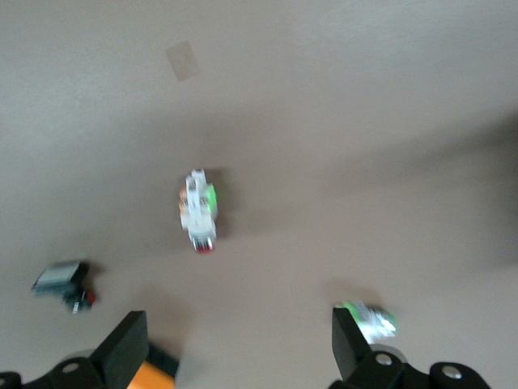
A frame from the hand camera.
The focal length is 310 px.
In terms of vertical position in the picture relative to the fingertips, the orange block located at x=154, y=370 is further down.
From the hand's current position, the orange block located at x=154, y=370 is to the left.
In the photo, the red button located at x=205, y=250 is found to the left of the gripper.
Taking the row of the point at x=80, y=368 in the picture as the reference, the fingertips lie above it.
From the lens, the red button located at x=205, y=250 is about 13 inches away.
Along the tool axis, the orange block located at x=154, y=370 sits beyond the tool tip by 8 inches.
